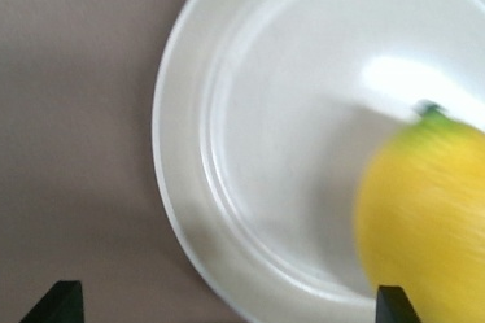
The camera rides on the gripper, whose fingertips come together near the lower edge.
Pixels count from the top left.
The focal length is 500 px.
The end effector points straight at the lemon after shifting 0.075 m to the right and 0.024 m up.
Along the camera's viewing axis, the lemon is 0.178 m out.
